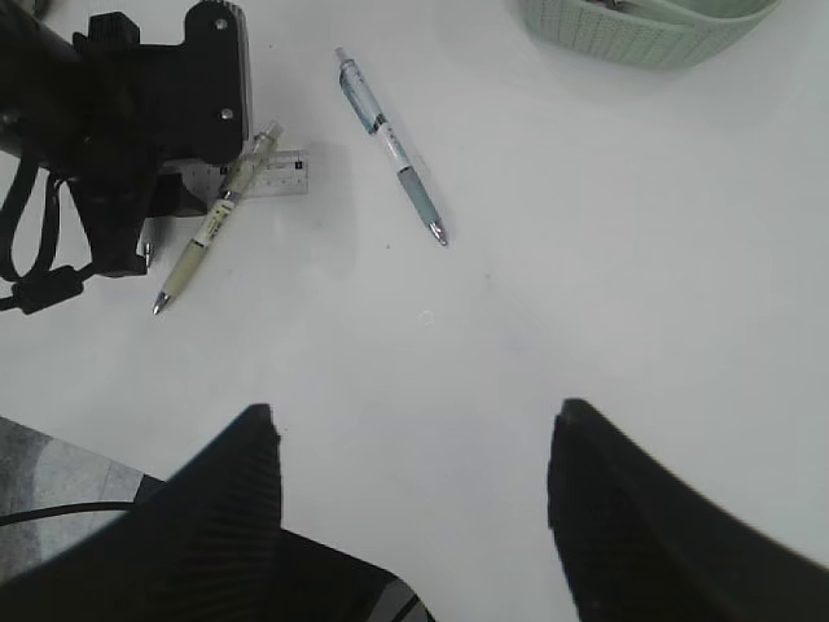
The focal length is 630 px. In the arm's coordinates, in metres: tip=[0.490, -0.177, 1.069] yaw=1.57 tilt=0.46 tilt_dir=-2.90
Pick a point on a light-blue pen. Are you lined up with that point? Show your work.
Light-blue pen: at (352, 83)
Spot straight below the gripper: (455, 335)
Offset right in the image ≈ -0.067 m
Offset up in the image ≈ 0.166 m
Image right, in the arm's axes = (cos(yaw), sin(yaw)) = (cos(1.57), sin(1.57)) = (0.001, 1.000)
Image up, in the arm's axes = (-sin(yaw), cos(yaw)) = (-1.000, 0.001)
Move = offset right · image right + offset up · image up = -0.067 · (0.001, 1.000) + 0.166 · (-1.000, 0.001) = (-0.166, -0.067) m
New position = tip + move = (0.490, -0.177) + (-0.166, -0.067) = (0.324, -0.244) m
Distance to move = √((-0.166)² + (-0.067)²) = 0.179 m
Lined up (within 0.02 m)? 0.179 ≥ 0.02, so no
